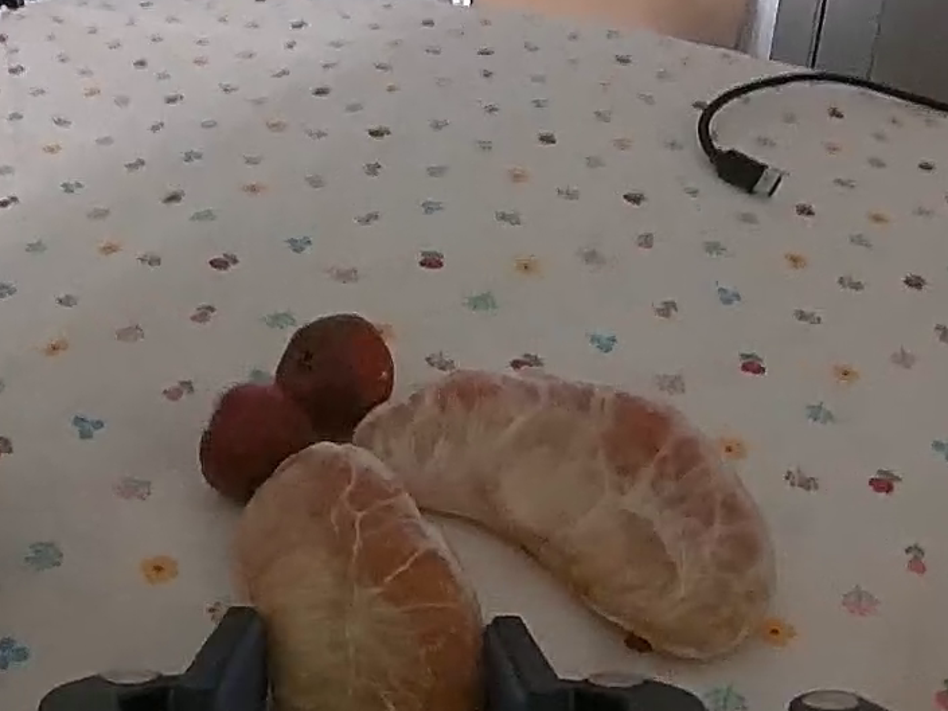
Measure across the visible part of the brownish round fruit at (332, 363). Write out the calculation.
Real size ≈ 2.4 cm
Endpoints: (300, 328), (373, 407)
Size in the image = √((373 − 300)² + (407 − 328)²) = 108 px
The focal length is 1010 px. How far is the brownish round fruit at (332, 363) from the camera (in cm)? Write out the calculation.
Distance = focal length × real size / size in the image = 1010 × 2.4 / 108 = 22.4 cm
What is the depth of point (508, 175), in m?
0.309
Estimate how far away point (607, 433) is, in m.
0.195
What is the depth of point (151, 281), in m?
0.265
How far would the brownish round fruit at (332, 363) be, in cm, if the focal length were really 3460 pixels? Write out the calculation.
Distance = focal length × real size / size in the image = 3460 × 2.4 / 108 = 76.9 cm
